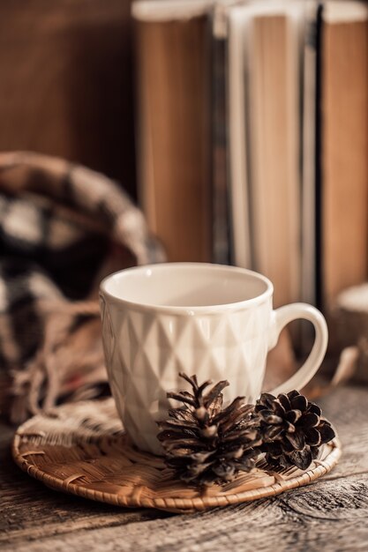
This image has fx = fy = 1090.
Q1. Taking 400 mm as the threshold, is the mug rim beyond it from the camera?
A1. Yep

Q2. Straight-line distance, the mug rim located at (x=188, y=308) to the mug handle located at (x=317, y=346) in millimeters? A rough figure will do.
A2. 83

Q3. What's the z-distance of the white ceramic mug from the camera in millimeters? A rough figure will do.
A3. 551

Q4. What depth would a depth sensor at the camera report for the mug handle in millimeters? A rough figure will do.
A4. 586

